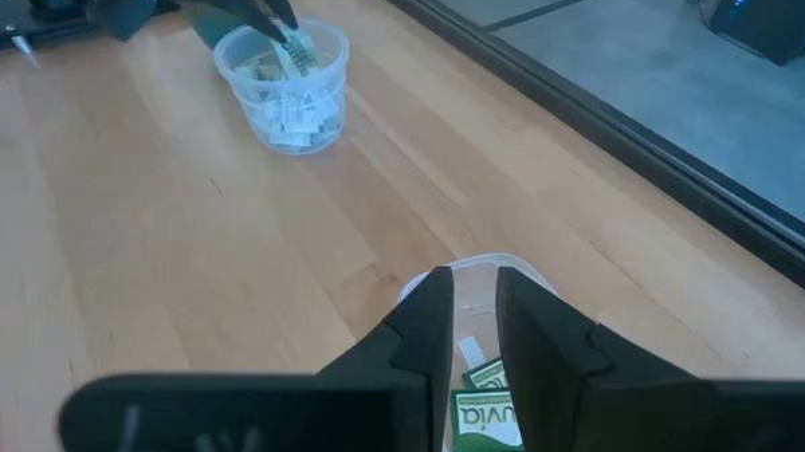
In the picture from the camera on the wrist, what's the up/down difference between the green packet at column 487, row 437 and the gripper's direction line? down: 5.4 inches
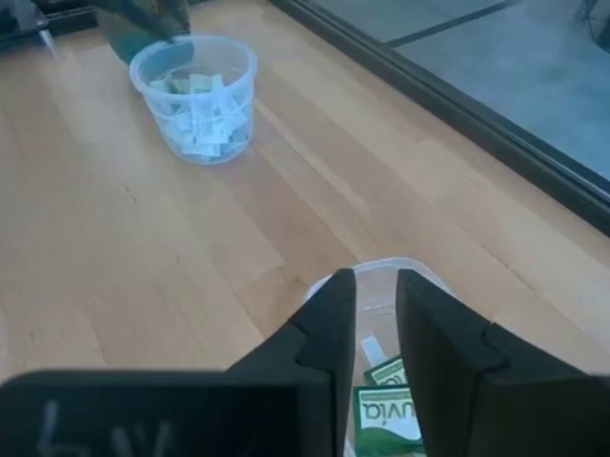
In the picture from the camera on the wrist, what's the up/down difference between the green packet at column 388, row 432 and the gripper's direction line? down: 5.4 inches
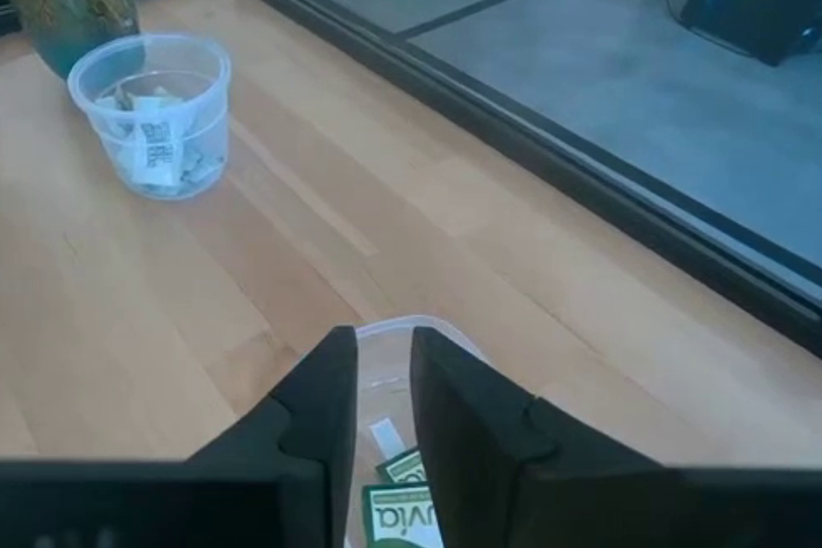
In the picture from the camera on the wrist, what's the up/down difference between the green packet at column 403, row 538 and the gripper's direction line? down: 5.4 inches
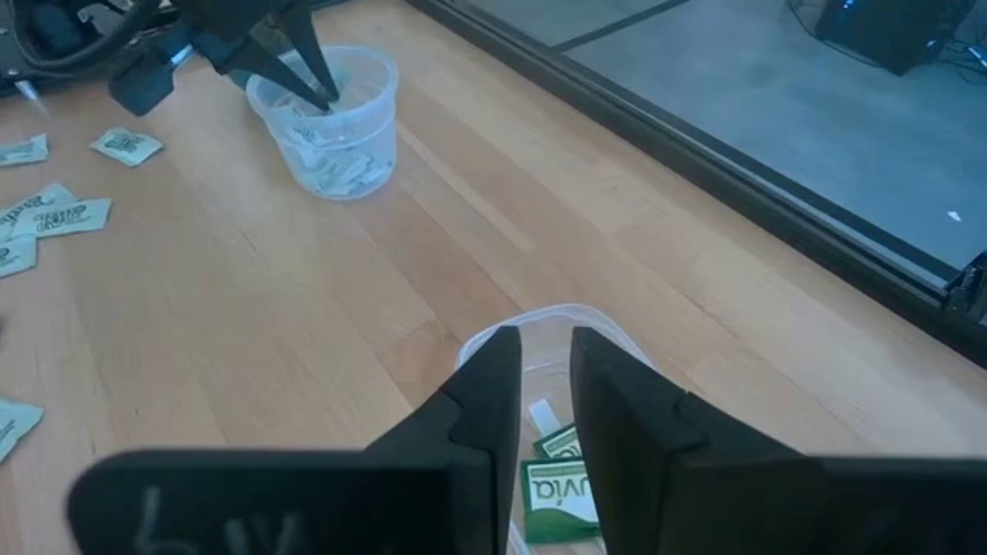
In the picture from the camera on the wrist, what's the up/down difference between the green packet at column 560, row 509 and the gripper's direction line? down: 5.5 inches
